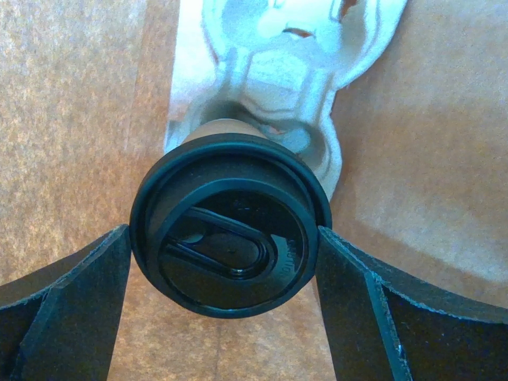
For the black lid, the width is 7.6 cm.
